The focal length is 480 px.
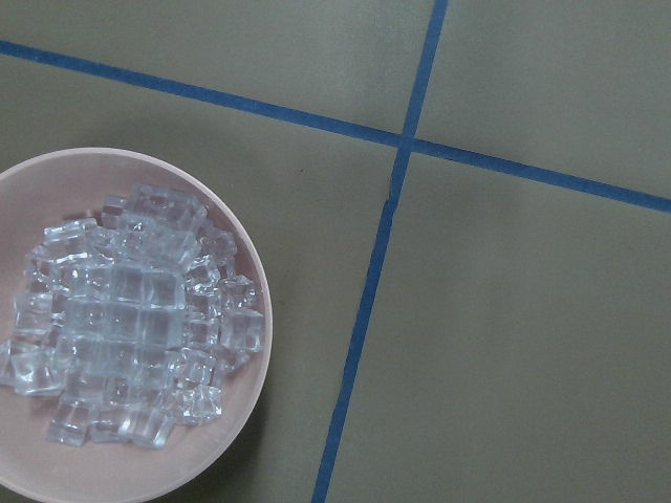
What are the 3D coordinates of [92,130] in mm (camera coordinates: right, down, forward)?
(-186, -91, 370)

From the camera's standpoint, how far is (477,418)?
0.364m

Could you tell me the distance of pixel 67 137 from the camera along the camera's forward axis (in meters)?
0.370

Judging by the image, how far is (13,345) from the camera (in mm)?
317

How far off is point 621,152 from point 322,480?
0.335 metres

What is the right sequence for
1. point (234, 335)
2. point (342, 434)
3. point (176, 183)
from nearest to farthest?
point (176, 183) < point (234, 335) < point (342, 434)

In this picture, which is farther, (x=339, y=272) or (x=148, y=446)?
(x=339, y=272)

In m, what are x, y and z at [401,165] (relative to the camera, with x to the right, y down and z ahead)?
(0.049, -0.065, 0.368)

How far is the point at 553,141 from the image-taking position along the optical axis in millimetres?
367

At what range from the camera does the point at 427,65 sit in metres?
0.369

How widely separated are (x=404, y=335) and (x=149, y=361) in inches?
7.08

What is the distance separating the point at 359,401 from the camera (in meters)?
0.365

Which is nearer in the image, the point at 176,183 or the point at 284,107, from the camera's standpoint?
the point at 176,183

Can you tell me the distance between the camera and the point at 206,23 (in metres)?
0.371

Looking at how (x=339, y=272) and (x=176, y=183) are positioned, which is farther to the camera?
(x=339, y=272)

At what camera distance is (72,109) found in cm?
37.0

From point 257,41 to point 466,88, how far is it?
0.163 meters

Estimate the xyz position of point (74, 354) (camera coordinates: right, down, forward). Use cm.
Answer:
(-16.9, 6.8, 31.2)

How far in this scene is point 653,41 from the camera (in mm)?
368

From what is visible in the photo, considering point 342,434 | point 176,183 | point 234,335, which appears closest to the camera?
point 176,183

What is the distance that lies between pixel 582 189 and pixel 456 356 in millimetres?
159

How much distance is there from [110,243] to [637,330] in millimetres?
383

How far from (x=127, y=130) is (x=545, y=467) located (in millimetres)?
406
